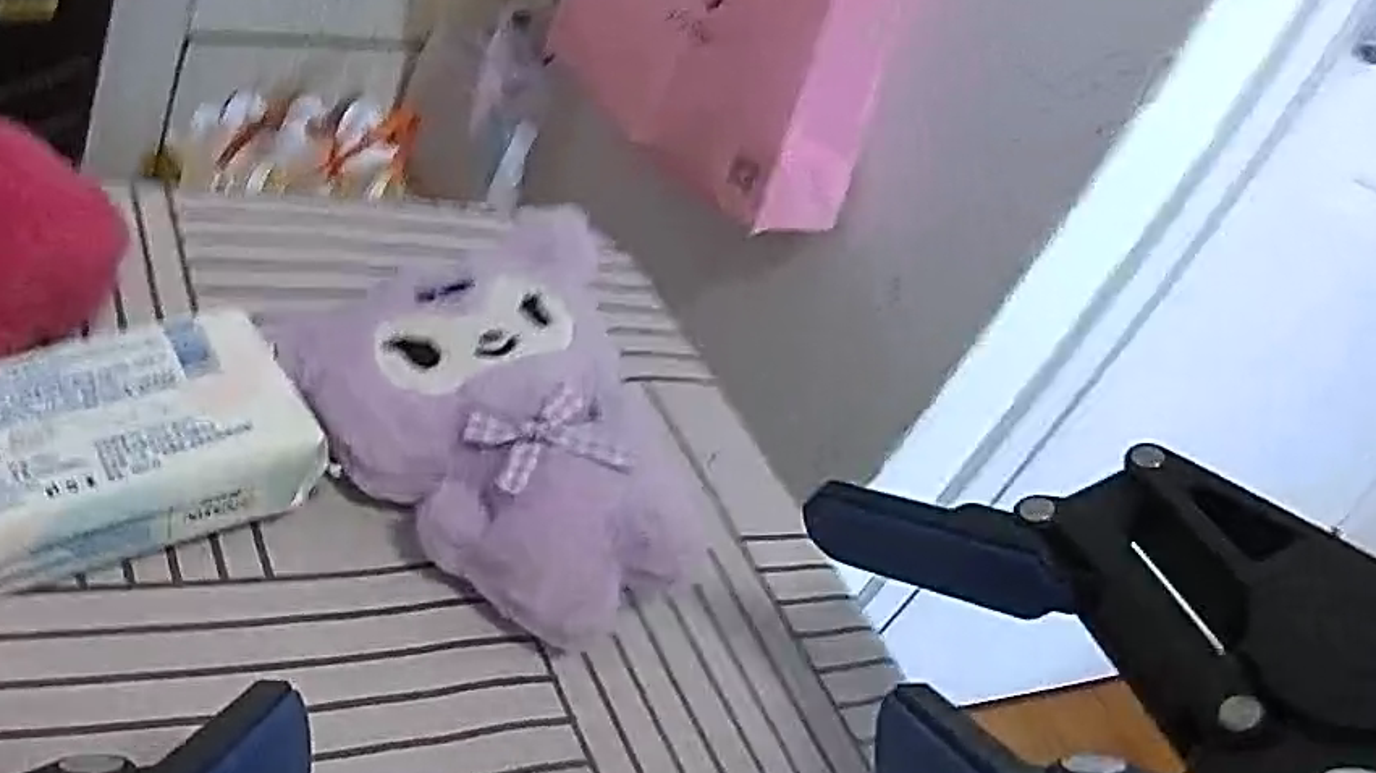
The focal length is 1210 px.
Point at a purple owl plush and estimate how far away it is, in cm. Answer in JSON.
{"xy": [471, 393], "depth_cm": 26.1}
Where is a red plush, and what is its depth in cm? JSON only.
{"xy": [4, 246], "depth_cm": 24.0}
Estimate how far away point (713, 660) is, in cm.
28.0
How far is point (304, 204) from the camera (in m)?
0.345
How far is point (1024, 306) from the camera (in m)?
0.754
